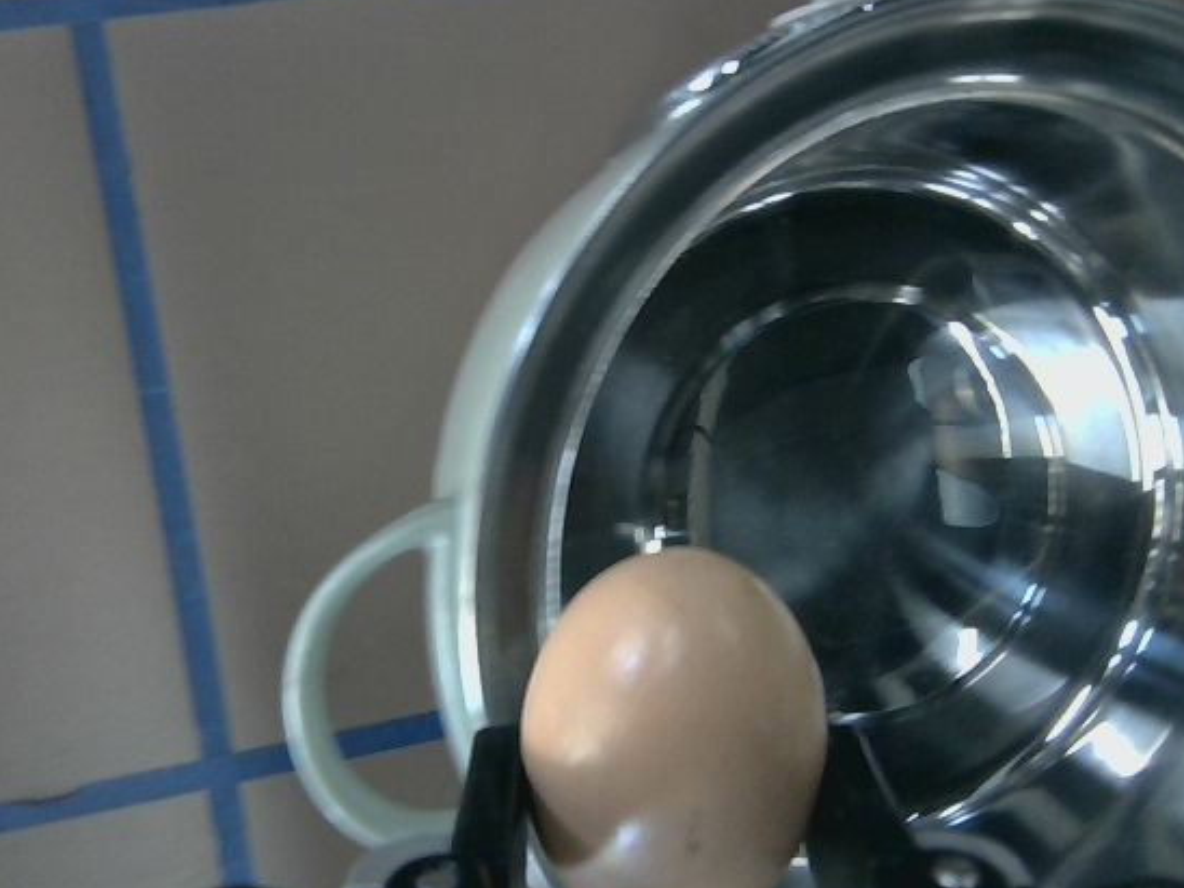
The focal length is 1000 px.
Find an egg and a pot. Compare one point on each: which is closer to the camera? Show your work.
Egg: at (675, 701), depth ≈ 12.8 cm
Pot: at (899, 329), depth ≈ 30.3 cm
Comparison: 12.8 < 30.3
Answer: egg
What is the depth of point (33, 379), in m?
0.304
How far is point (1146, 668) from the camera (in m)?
0.290
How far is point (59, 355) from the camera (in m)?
0.305
